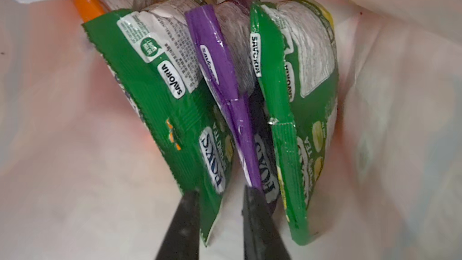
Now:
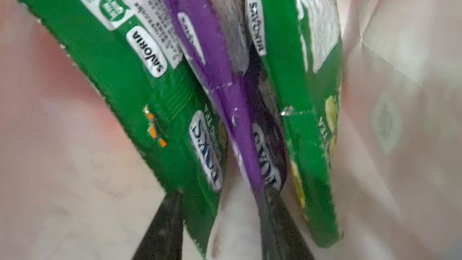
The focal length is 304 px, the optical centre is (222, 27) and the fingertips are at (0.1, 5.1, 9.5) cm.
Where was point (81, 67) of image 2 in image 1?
[125, 88]
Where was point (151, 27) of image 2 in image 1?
[175, 62]
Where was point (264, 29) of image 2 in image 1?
[260, 57]
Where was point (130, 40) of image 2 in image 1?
[160, 71]
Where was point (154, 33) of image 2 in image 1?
[177, 66]
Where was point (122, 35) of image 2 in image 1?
[155, 66]
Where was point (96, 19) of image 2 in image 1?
[138, 54]
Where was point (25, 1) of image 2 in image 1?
[93, 41]
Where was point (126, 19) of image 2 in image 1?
[158, 55]
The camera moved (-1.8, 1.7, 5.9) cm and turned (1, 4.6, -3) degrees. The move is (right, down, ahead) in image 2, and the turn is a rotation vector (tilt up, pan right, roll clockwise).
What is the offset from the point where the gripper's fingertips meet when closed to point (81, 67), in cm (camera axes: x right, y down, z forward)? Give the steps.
In image 1: (125, 88)
Lens distortion: small, but non-square pixels can throw off triangulation
Depth by eye ≈ 9.6 cm
Right of the camera = (x − centre x) × depth / focal length = (81 − 222) × 9.6 / 304 = -4.5 cm
Down from the camera = (y − centre y) × depth / focal length = (67 − 27) × 9.6 / 304 = 1.3 cm
From the fingertips = (right, down, depth) − fingertips = (-4.5, 1.3, 9.6) − (0.1, 5.1, 9.5) = (-4.6, -3.8, 0.1) cm
Between the fingers? no
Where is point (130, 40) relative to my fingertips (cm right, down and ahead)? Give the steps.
In image 1: (160, 71)
Lens distortion: small, but non-square pixels can throw off triangulation
Depth by eye ≈ 10.8 cm
Right of the camera = (x − centre x) × depth / focal length = (130 − 222) × 10.8 / 304 = -3.3 cm
Down from the camera = (y − centre y) × depth / focal length = (40 − 27) × 10.8 / 304 = 0.5 cm
From the fingertips = (right, down, depth) − fingertips = (-3.3, 0.5, 10.8) − (0.1, 5.1, 9.5) = (-3.4, -4.6, 1.3) cm
Between the fingers? no
